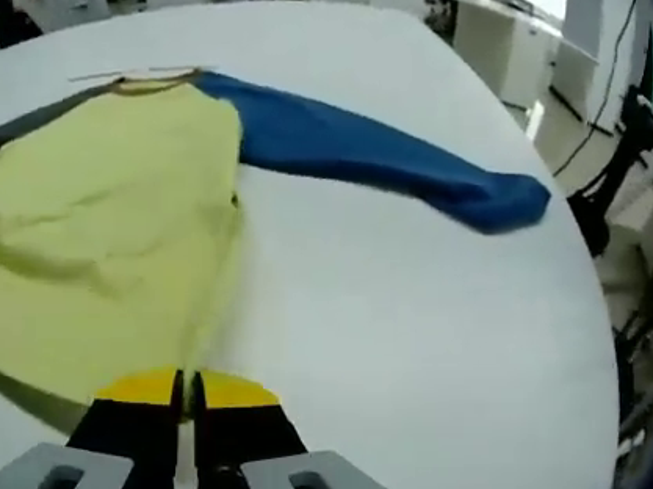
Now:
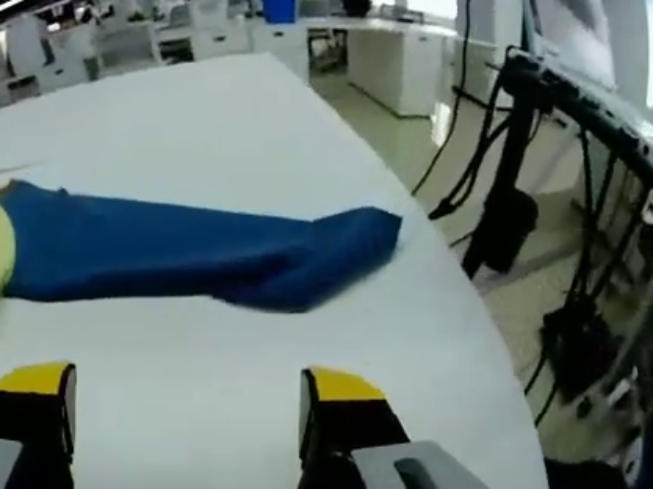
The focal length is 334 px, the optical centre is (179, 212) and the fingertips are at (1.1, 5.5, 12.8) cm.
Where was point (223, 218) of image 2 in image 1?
[421, 146]
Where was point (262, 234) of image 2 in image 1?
[454, 168]
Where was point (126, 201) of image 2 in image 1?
[332, 107]
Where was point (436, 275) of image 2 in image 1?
[575, 245]
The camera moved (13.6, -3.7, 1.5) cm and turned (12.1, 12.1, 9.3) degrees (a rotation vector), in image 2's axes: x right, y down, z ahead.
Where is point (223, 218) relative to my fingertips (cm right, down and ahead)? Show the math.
In image 1: (421, 146)
Lens distortion: too large to triangulate
Depth by eye ≈ 26.1 cm
Right of the camera = (x - centre x) · depth / focal length = (223 - 179) · 26.1 / 334 = 3.4 cm
Down from the camera = (y - centre y) · depth / focal length = (218 - 212) · 26.1 / 334 = 0.5 cm
From the fingertips = (right, down, depth) - fingertips = (3.4, 0.5, 26.1) - (1.1, 5.5, 12.8) = (2.3, -5.0, 13.3) cm
Between the fingers? no
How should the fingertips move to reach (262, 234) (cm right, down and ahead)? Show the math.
In image 1: (454, 168)
Lens distortion: too large to triangulate
Depth by eye ≈ 23.7 cm
Right of the camera = (x - centre x) · depth / focal length = (262 - 179) · 23.7 / 334 = 5.9 cm
Down from the camera = (y - centre y) · depth / focal length = (234 - 212) · 23.7 / 334 = 1.6 cm
From the fingertips = (right, down, depth) - fingertips = (5.9, 1.6, 23.7) - (1.1, 5.5, 12.8) = (4.8, -3.9, 10.9) cm
Between the fingers? no
